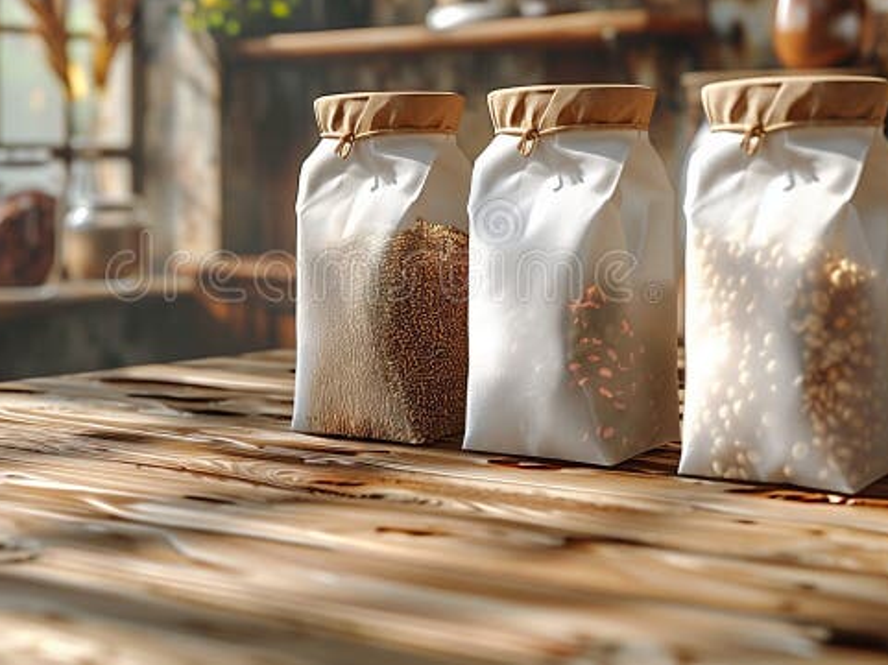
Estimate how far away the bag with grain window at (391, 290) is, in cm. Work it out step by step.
Edge pixels: (386, 91), (379, 440)
Physical size ≈ 21.6 cm
Size in pixels = √((386 − 379)² + (440 − 91)²) = 349 px
Focal length ≈ 1510 px
Depth = focal length × physical size / size in pixels = 1510 × 21.6 / 349 = 93.5 cm
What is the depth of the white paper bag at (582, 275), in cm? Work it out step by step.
Edge pixels: (570, 84), (570, 462)
Physical size ≈ 21.8 cm
Size in pixels = 462 − 84 = 378 px
Depth = focal length × physical size / size in pixels = 1510 × 21.8 / 378 = 87.1 cm
